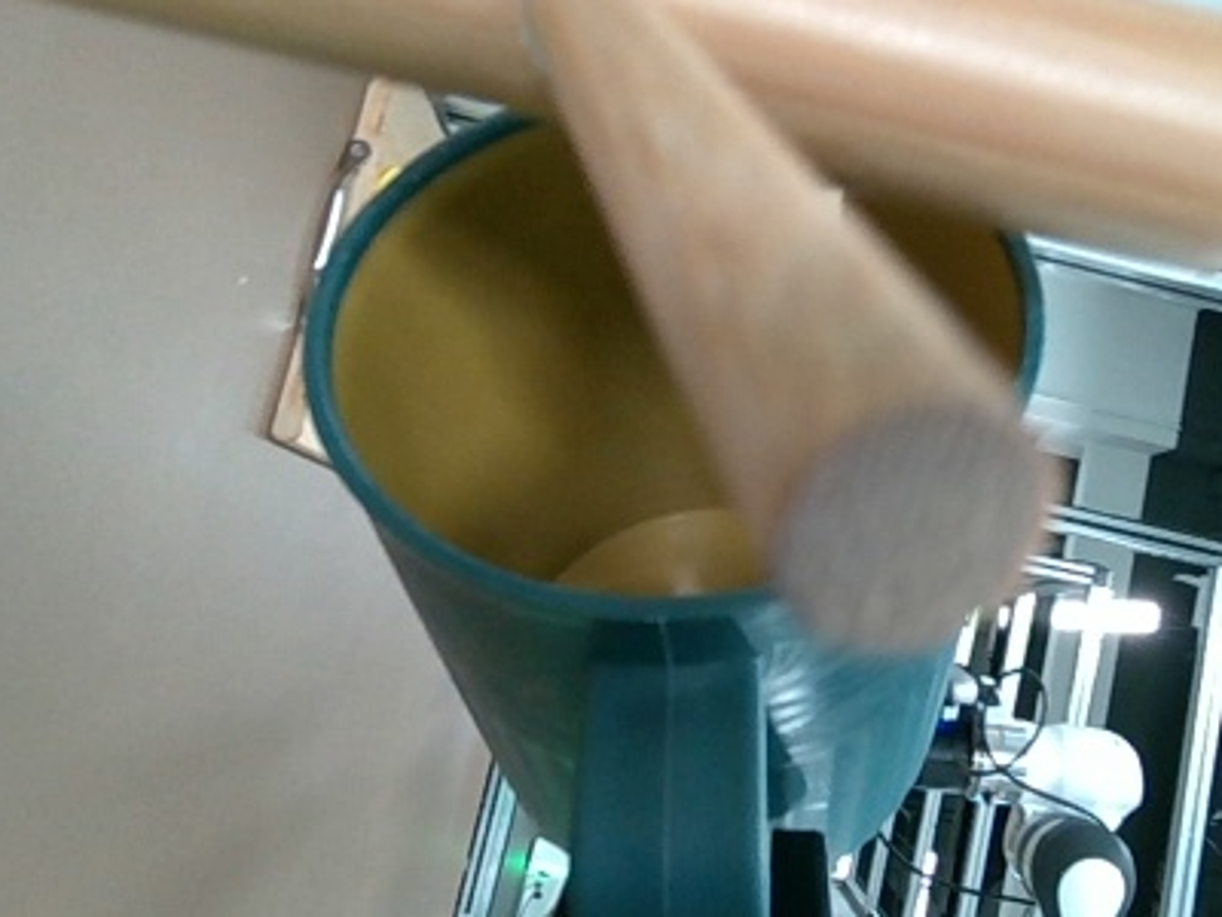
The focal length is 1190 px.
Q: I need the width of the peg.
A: 1.6 centimetres
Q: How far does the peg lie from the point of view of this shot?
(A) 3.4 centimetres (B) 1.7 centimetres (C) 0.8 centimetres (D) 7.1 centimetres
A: D
